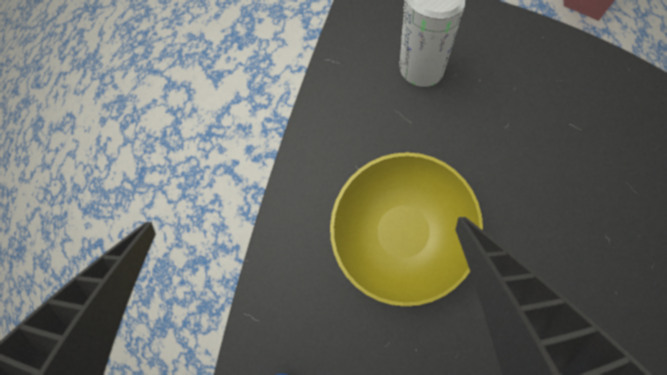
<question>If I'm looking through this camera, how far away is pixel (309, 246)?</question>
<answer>It's about 0.360 metres away.</answer>
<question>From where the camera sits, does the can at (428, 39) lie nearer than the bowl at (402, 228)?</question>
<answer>Yes</answer>
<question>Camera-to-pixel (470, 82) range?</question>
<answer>Depth: 0.372 metres.</answer>
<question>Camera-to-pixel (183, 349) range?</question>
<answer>It's roughly 1.154 metres from the lens.</answer>
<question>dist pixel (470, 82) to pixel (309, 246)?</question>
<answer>0.265 metres</answer>
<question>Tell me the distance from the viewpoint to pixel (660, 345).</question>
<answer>Roughly 0.271 metres from the viewpoint.</answer>
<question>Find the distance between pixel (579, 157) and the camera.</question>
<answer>Looks like 0.337 metres.</answer>
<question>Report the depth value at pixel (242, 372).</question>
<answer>0.342 metres from the camera.</answer>
